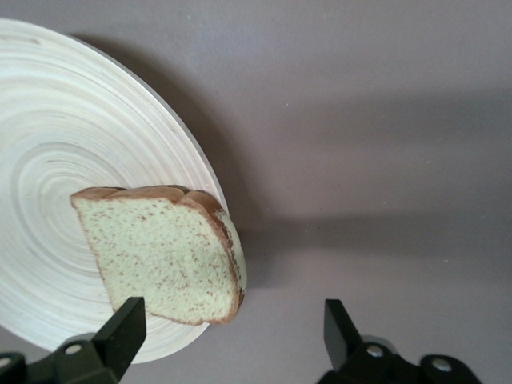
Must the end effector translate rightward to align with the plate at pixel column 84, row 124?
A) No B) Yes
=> A
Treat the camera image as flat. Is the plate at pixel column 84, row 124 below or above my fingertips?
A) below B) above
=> B
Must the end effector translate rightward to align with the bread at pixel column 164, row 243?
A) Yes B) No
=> B
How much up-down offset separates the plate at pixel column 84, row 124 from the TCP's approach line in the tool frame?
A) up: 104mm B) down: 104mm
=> A
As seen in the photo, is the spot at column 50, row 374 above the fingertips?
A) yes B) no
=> B
